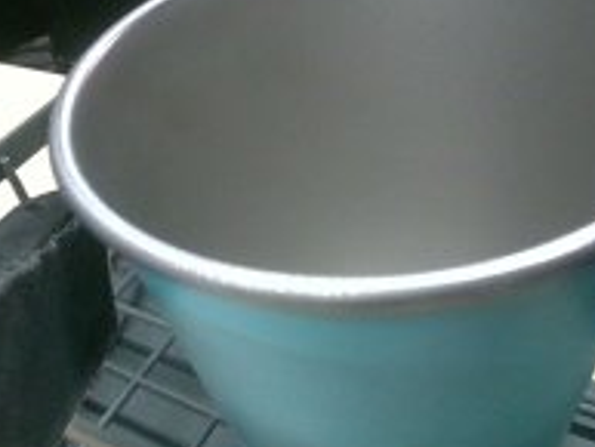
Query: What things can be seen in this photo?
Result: A teal cup-like container with a shiny silver rim, a dark wire grid and a dark block-like object are in view.
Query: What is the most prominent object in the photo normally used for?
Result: It is normally used for holding liquids or other contents.
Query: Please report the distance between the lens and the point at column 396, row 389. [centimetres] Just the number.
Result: 5.7
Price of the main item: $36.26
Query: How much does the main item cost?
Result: The main item costs $36.26.
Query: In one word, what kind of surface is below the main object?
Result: Grid
